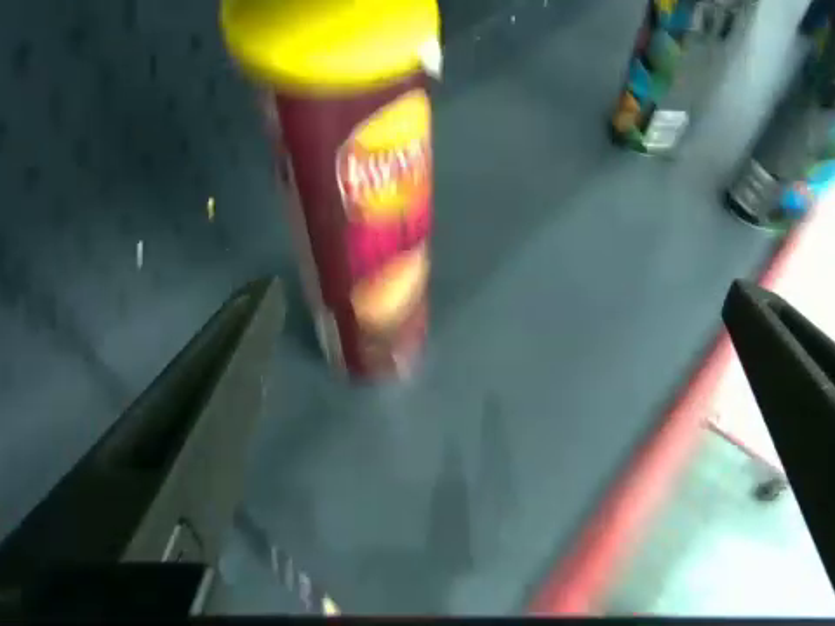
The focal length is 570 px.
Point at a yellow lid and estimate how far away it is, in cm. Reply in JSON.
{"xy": [310, 44], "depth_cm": 17.7}
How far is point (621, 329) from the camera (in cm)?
37.2
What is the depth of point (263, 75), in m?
0.181
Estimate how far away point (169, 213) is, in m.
0.343
